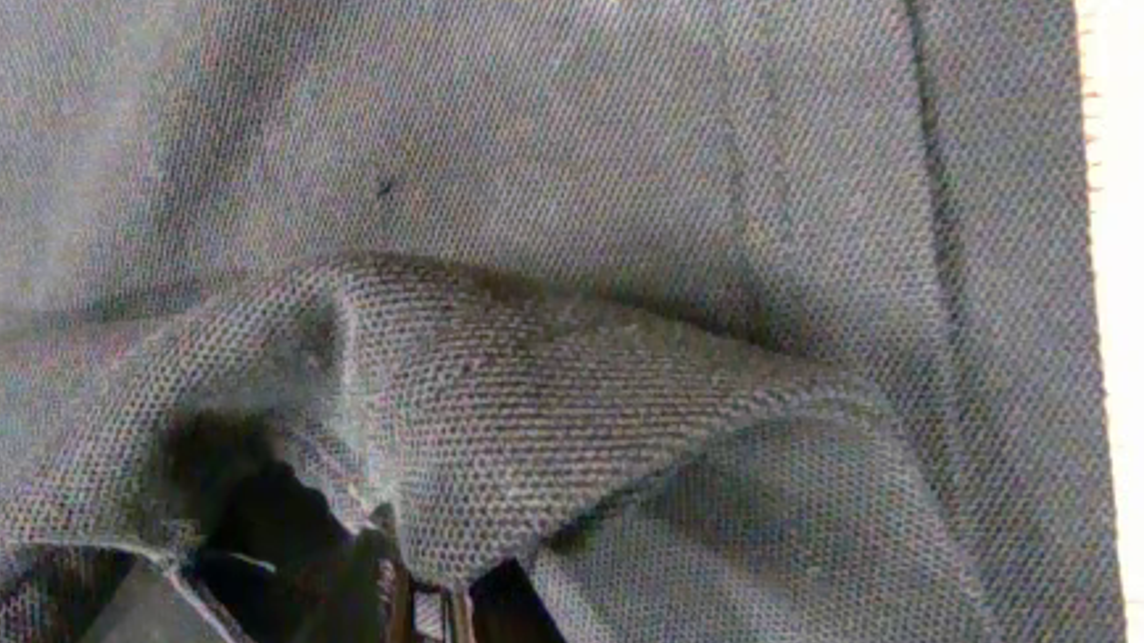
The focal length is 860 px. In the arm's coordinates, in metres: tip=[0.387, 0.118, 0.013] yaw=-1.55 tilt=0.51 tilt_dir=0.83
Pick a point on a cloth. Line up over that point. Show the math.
Cloth: at (98, 38)
Spot straight below the gripper: (503, 481)
Error right in the image ≈ -0.067 m
Error up in the image ≈ 0.061 m
Image right, in the arm's axes = (cos(yaw), sin(yaw)) = (cos(-1.55), sin(-1.55)) = (0.021, -1.000)
Image up, in the arm's axes = (-sin(yaw), cos(yaw)) = (1.000, 0.021)
Move = error right × image right + error up × image up = -0.067 × (0.021, -1.000) + 0.061 × (1.000, 0.021) = (0.060, 0.068) m
Goal = tip + move = (0.387, 0.118) + (0.060, 0.068) = (0.447, 0.186) m
Distance to move = √(0.060² + 0.068²) = 0.091 m
Lined up to begin with (within 0.02 m)? 0.091 ≥ 0.02, so no
